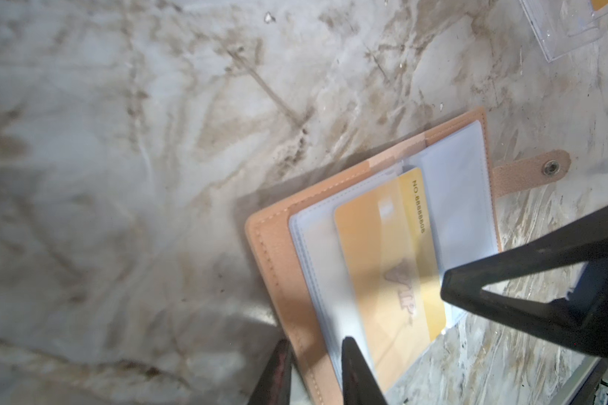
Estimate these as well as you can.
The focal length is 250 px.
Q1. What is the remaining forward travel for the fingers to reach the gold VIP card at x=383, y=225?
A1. For the fingertips to be even with the gold VIP card at x=383, y=225, the arm must advance 0.036 metres.

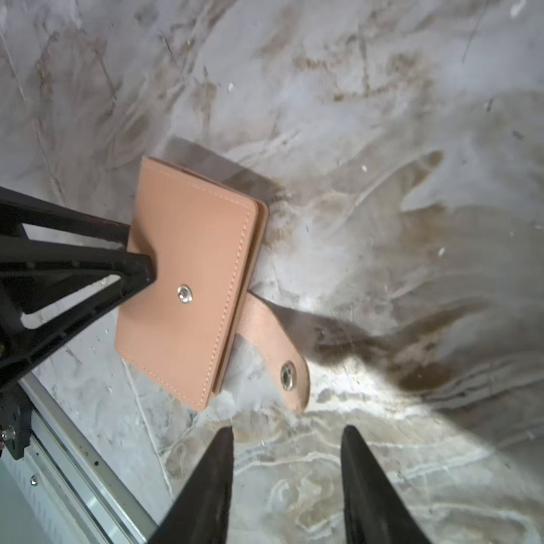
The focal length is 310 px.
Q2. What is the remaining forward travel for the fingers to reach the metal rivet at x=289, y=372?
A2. For the fingertips to be even with the metal rivet at x=289, y=372, the arm must advance 0.035 metres.

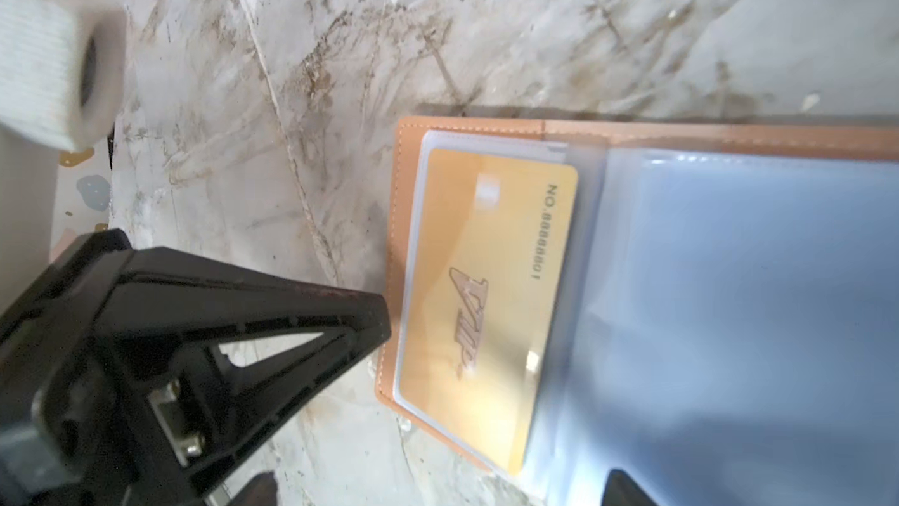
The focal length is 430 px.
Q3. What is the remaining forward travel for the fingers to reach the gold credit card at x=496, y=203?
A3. For the fingertips to be even with the gold credit card at x=496, y=203, the arm must advance 0.060 metres.

